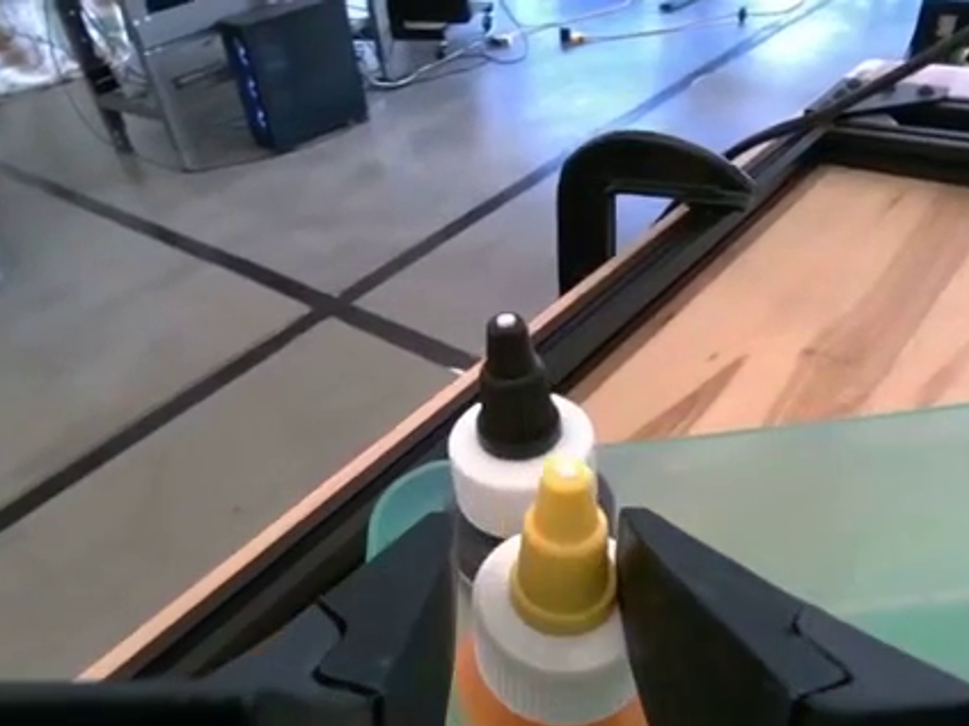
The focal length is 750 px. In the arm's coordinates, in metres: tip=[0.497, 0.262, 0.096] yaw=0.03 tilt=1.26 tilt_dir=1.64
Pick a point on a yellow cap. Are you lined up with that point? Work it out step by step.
Yellow cap: at (555, 619)
Spot straight below the gripper: below the image
Error right in the image ~ 0.001 m
Error up in the image ~ -0.013 m, after correcting for the viewing angle (in raw pixels, the point is above the landing spot)
Image right, in the arm's axes = (cos(yaw), sin(yaw)) = (cos(0.03), sin(0.03)) = (1.000, 0.030)
Image up, in the arm's axes = (-sin(yaw), cos(yaw)) = (-0.030, 1.000)
Move = error right * image right + error up * image up = 0.001 * (1.000, 0.030) + (-0.013) * (-0.030, 1.000) = (0.001, -0.013) m
New position = tip + move = (0.497, 0.262) + (0.001, -0.013) = (0.498, 0.249) m
Length of the move = sqrt(0.001**2 + (-0.013)**2) = 0.013 m
Lined up (within 0.02 m)? 0.013 < 0.02, so yes
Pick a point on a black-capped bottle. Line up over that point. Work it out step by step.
Black-capped bottle: at (507, 413)
Spot straight below the gripper: below the image
Error right in the image ~ -0.004 m
Error up in the image ~ 0.021 m
Image right, in the arm's axes = (cos(yaw), sin(yaw)) = (cos(0.03), sin(0.03)) = (1.000, 0.030)
Image up, in the arm's axes = (-sin(yaw), cos(yaw)) = (-0.030, 1.000)
Move = error right * image right + error up * image up = -0.004 * (1.000, 0.030) + 0.021 * (-0.030, 1.000) = (-0.005, 0.021) m
New position = tip + move = (0.497, 0.262) + (-0.005, 0.021) = (0.492, 0.283) m
Length of the move = sqrt((-0.005)**2 + 0.021**2) = 0.022 m
Lined up already (within 0.02 m)? 0.022 >= 0.02, so no
